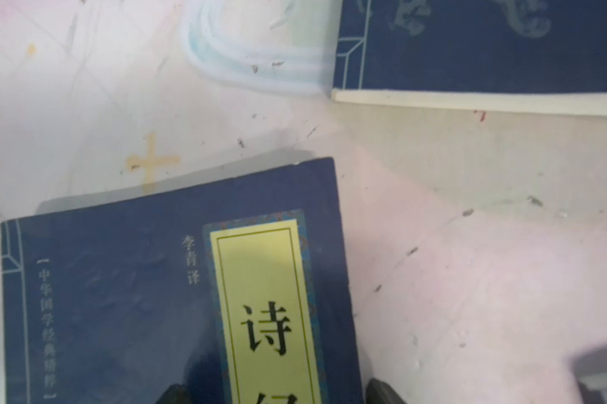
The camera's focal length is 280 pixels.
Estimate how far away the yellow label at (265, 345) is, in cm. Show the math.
True size ≈ 2.8 cm
Opposite edges: (226, 351), (313, 340)
Apparent size = √((313 - 226)² + (351 - 340)²) = 88 px
Depth = focal length × true size / apparent size = 280 × 2.8 / 88 = 8.9 cm
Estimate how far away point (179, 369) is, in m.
0.093
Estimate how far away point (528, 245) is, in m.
0.094
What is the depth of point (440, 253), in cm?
9.7
